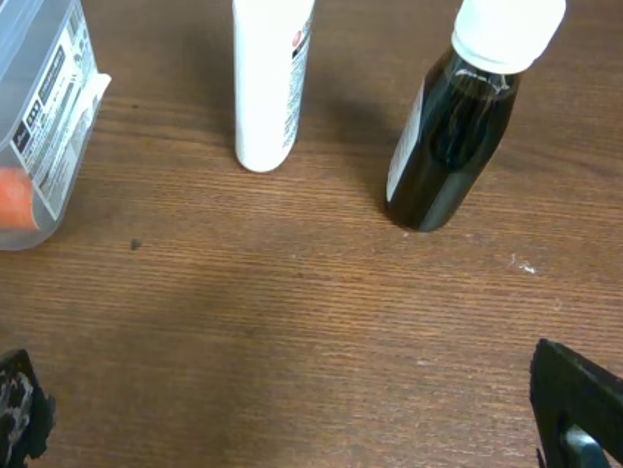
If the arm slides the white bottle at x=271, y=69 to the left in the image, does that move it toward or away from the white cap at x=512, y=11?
away from

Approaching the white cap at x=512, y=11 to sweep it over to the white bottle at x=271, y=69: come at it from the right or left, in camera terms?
right

